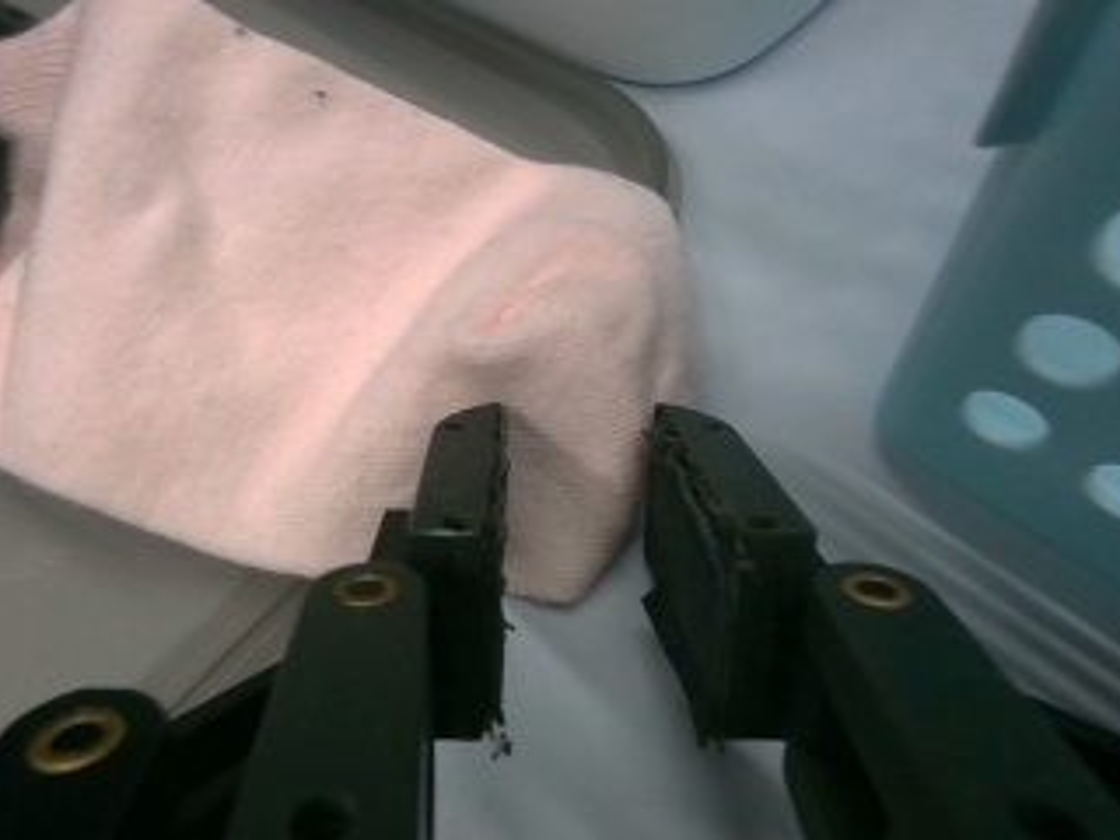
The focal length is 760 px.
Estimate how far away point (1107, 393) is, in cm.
7.7
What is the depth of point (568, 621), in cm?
9.9
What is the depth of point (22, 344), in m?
0.10
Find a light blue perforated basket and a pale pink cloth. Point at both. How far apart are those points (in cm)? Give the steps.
Light blue perforated basket: pixel (1069, 407), depth: about 8.2 cm
Pale pink cloth: pixel (285, 274), depth: about 10.2 cm
Offset in the image plane: about 9.3 cm
Depth offset = 10.2 - 8.2 = 2.0 cm
Total distance = sqrt(offset in the image plane^2 + depth offset^2) = sqrt(9.3^2 + 2.0^2) = 9.5 cm
